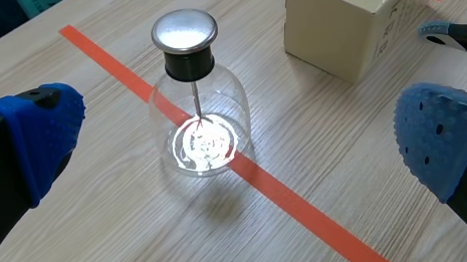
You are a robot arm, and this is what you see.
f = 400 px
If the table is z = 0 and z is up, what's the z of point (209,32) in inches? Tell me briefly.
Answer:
Its height is 6.0 inches.
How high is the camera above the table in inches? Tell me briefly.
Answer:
It's 13.5 inches up.
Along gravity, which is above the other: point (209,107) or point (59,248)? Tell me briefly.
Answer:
Point (209,107) is higher.
